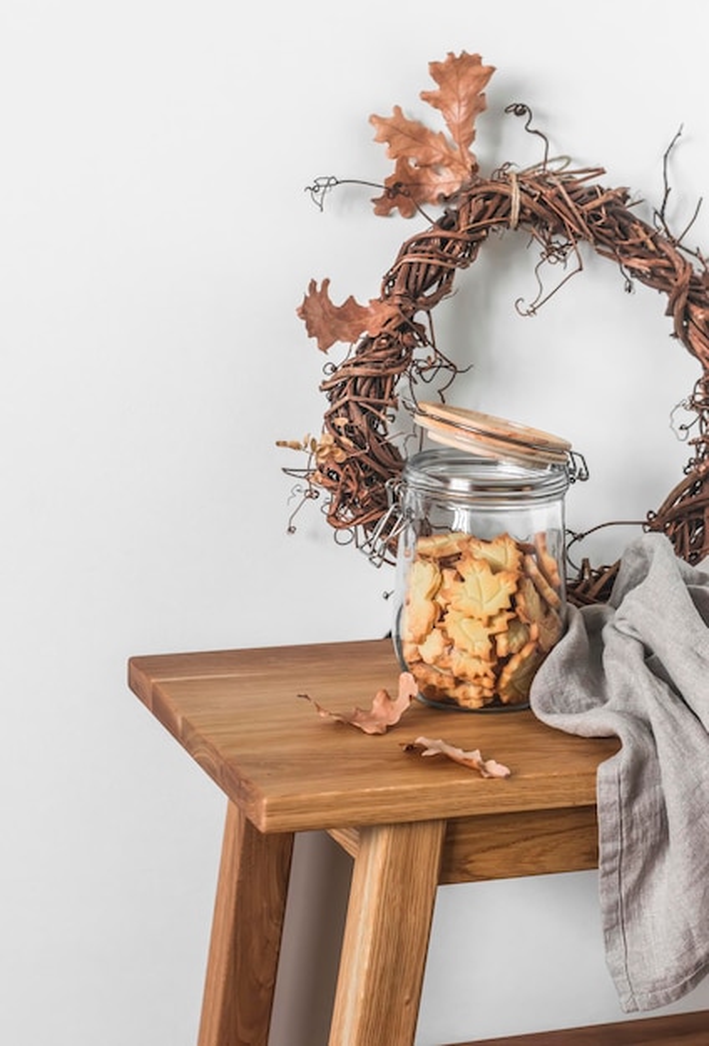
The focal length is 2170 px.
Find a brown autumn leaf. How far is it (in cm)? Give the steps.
Location: (430, 147)
Endpoints: (385, 214), (475, 55)
Apparent span = √((475 − 385)² + (214 − 55)²) = 183 px
Real span ≈ 13.2 cm
Distance from the camera = focal length × real span ÷ apparent span = 2170 × 13.2 ÷ 183 = 156.5 cm
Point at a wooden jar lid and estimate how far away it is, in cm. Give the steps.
Location: (490, 435)
Endpoints: (415, 415), (569, 455)
Apparent span = √((569 − 415)² + (455 − 415)²) = 159 px
Real span ≈ 10.6 cm
Distance from the camera = focal length × real span ÷ apparent span = 2170 × 10.6 ÷ 159 = 144.7 cm
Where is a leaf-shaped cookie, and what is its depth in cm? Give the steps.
Location: (484, 590)
Endpoints: (452, 602), (517, 575)
Apparent span = √((517 − 452)² + (602 − 575)²) = 70 px
Real span ≈ 4.6 cm
Distance from the camera = focal length × real span ÷ apparent span = 2170 × 4.6 ÷ 70 = 142.6 cm
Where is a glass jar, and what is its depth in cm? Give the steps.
Location: (480, 558)
Endpoints: (470, 709), (490, 418)
Apparent span = √((490 − 470)² + (709 − 418)²) = 292 px
Real span ≈ 19.3 cm
Distance from the camera = focal length × real span ÷ apparent span = 2170 × 19.3 ÷ 292 = 143.4 cm
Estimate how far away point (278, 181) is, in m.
1.562
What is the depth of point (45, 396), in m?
1.517
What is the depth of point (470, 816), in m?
1.326
